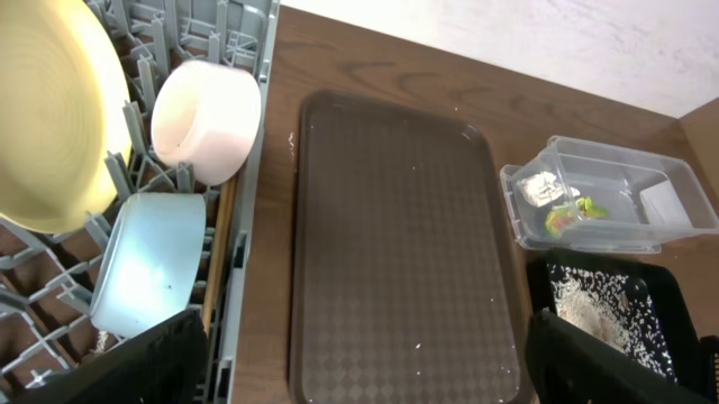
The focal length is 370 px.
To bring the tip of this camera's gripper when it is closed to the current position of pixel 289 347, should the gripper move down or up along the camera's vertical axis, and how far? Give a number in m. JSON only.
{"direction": "down", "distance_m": 0.110}

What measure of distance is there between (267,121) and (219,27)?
0.135 meters

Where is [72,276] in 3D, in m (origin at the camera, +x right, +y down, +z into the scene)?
(-0.249, 0.064, 0.310)

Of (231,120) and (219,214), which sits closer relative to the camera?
(231,120)

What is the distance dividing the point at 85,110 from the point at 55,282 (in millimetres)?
147

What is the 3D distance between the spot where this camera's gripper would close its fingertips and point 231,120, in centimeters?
26.1

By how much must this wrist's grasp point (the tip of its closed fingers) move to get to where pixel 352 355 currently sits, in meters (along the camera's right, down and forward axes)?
(-0.009, 0.125, 0.284)

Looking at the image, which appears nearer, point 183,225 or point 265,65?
point 183,225

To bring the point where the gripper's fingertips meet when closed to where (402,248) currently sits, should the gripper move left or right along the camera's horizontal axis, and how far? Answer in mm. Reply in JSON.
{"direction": "right", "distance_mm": 51}

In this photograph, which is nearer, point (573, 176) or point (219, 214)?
point (219, 214)

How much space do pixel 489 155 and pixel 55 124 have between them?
52.2 cm

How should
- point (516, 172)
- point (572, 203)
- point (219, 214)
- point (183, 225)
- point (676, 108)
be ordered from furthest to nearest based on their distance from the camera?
point (676, 108)
point (516, 172)
point (572, 203)
point (219, 214)
point (183, 225)

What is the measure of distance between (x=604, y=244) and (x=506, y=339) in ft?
0.874

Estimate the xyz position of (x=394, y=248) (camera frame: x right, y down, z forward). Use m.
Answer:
(0.040, 0.056, 0.449)

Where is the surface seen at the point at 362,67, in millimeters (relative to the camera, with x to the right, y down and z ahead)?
(0, -208, 561)

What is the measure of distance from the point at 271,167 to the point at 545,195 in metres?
0.391

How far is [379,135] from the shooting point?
514 mm

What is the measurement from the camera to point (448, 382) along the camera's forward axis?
1.330 feet

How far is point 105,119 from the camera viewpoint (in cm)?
32.6

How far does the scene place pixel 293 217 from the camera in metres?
0.420

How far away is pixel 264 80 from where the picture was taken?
36.6 cm

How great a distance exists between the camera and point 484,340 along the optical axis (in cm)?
44.3

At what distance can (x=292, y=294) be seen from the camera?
1.261 ft

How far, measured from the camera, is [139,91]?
39.4 centimetres

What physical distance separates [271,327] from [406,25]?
50.9cm

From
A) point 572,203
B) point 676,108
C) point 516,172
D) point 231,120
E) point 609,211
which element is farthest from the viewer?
point 676,108

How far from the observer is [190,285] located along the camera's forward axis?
0.780 ft
